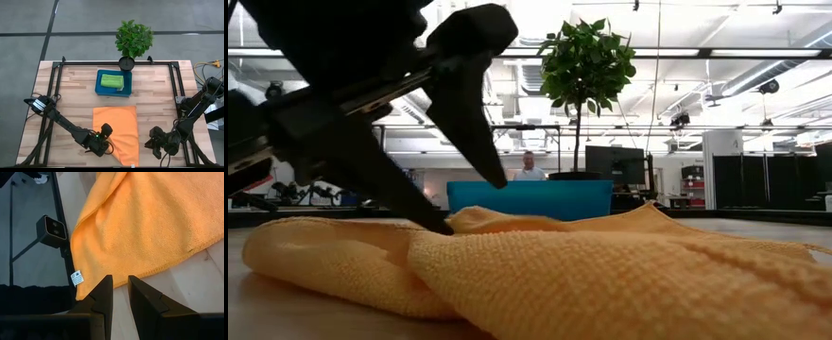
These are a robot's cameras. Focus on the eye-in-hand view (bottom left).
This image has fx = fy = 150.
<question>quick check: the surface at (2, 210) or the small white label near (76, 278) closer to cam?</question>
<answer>The small white label near (76, 278)</answer>
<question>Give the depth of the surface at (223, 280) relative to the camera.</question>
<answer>155 millimetres</answer>
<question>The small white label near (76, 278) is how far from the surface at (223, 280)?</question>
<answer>199 millimetres</answer>
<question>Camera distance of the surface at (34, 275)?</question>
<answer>1598 millimetres</answer>
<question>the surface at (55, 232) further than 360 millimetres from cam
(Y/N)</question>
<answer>N</answer>
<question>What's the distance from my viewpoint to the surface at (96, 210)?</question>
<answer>257 millimetres</answer>
